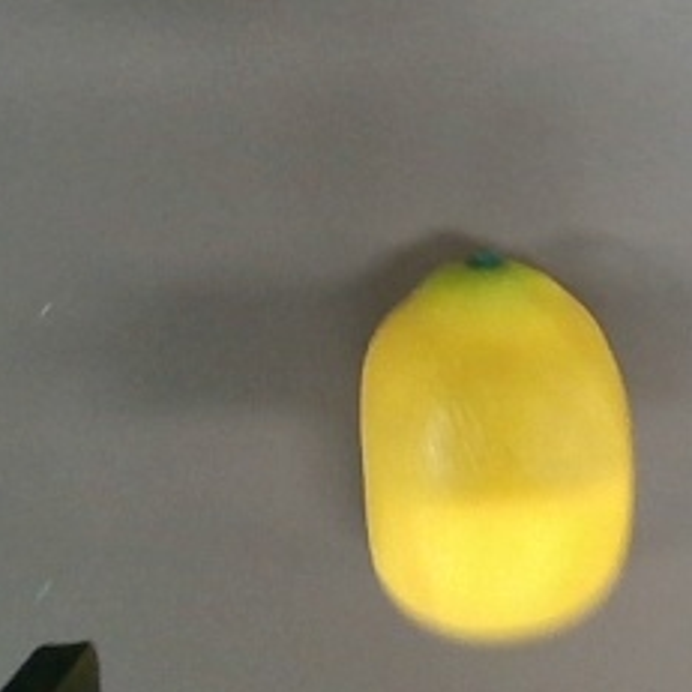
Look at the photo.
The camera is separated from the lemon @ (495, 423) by 9.2 in.
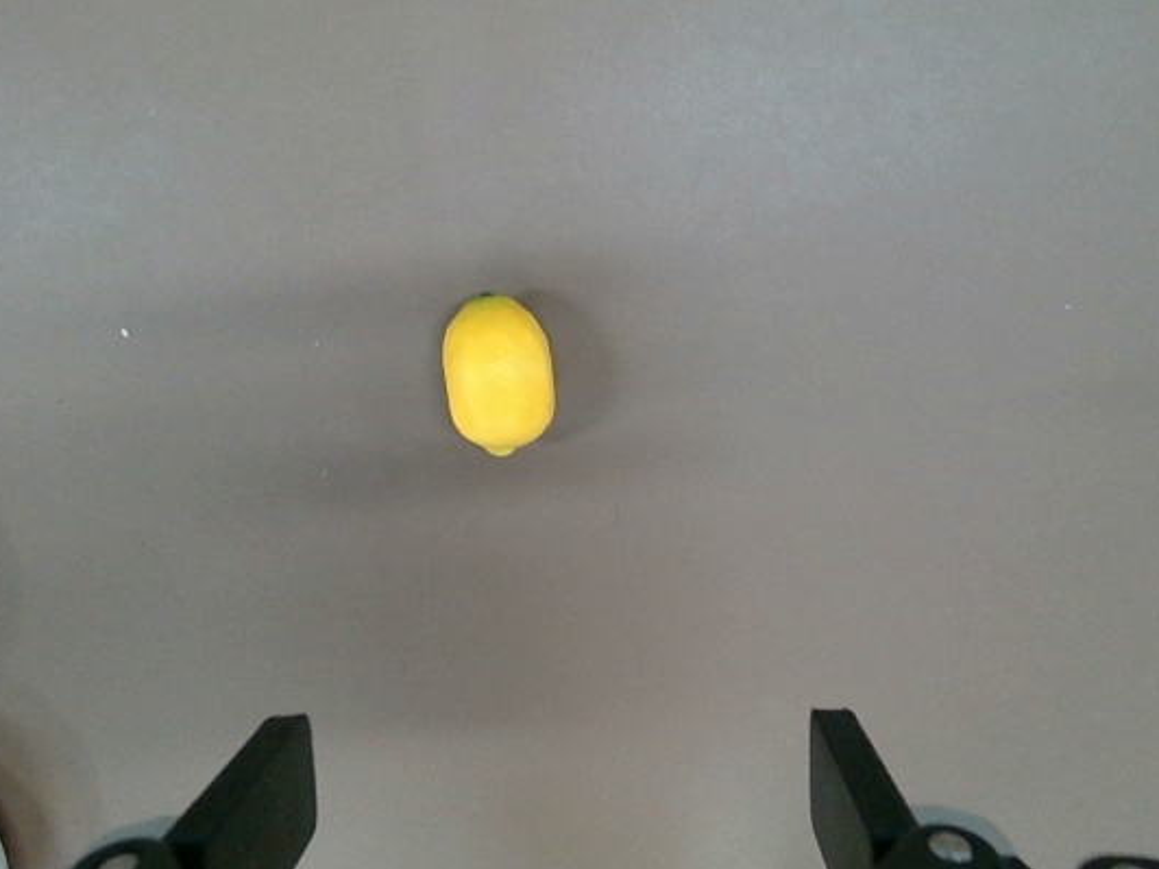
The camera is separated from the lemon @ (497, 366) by 17.6 in.
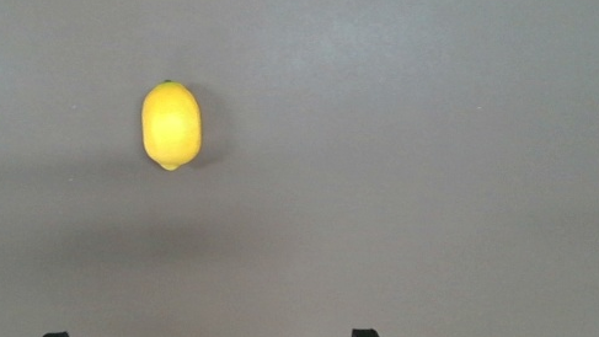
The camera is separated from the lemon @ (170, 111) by 18.4 in.
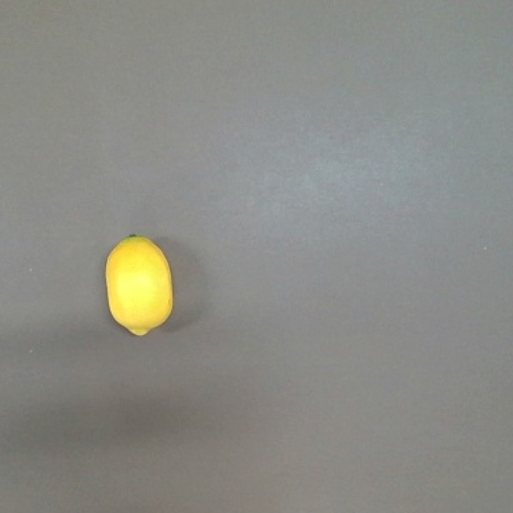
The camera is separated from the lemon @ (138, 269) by 18.5 in.
